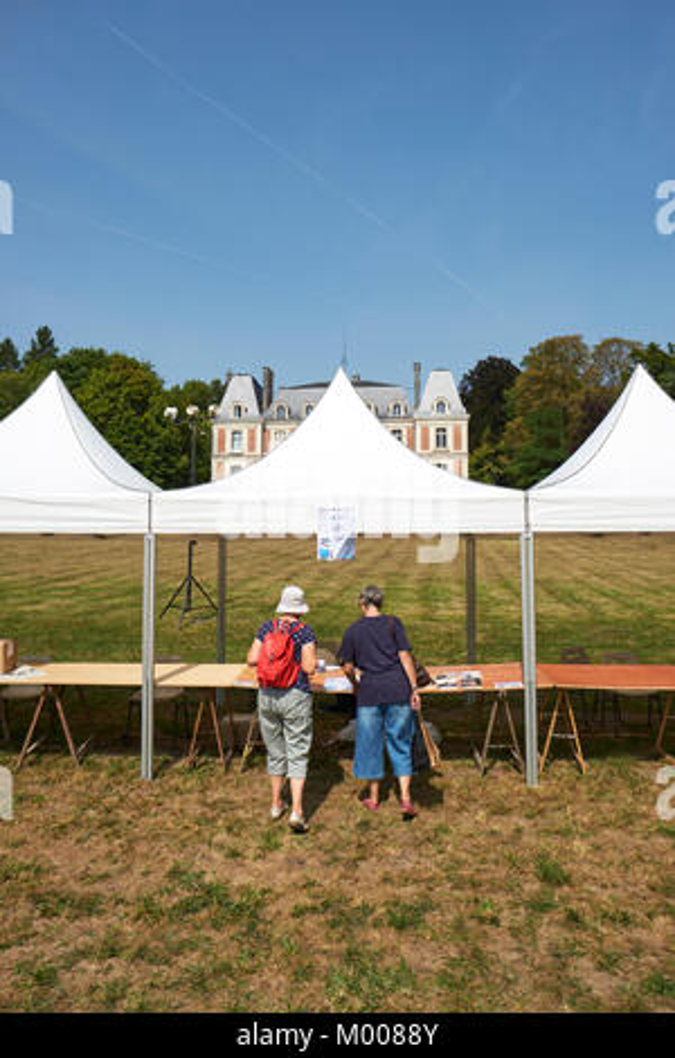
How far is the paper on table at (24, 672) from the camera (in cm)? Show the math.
Opposite edges: (5, 676), (44, 666)
True size ≈ 35.4 cm
Apparent size = √((44 - 5)² + (676 - 666)²) = 40 px
Focal length ≈ 670 px
Depth = focal length · true size / apparent size = 670 · 35.4 / 40 = 593.0 cm
